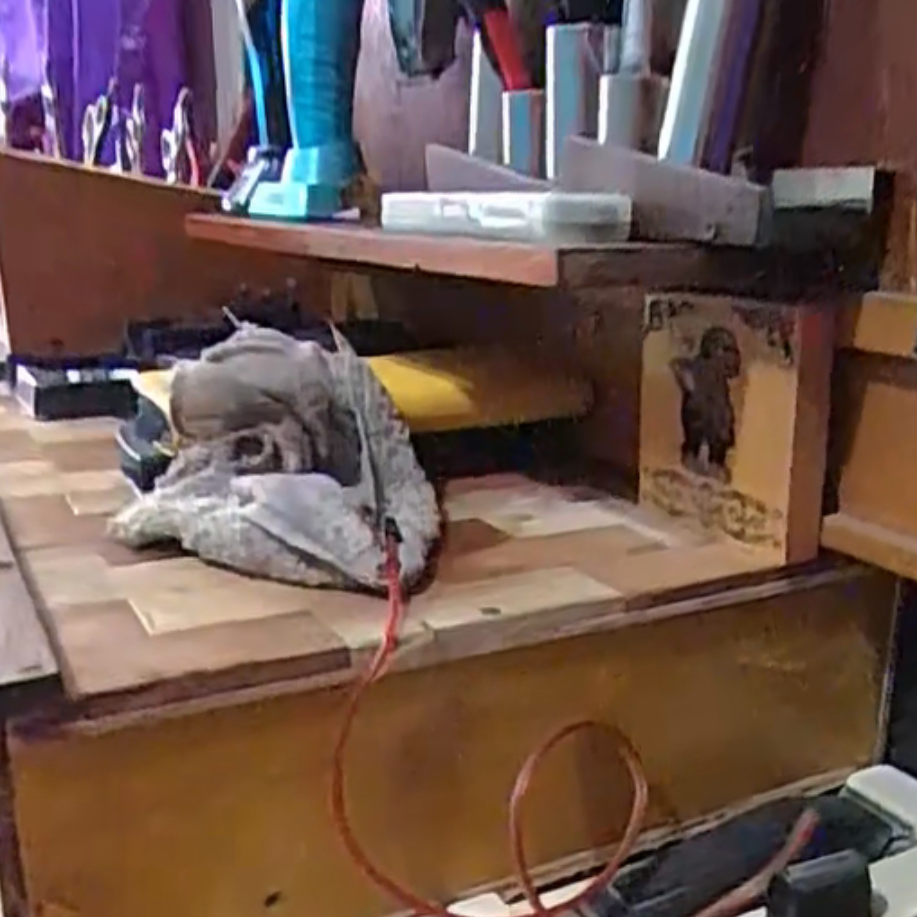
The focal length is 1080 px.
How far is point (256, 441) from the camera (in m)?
0.398
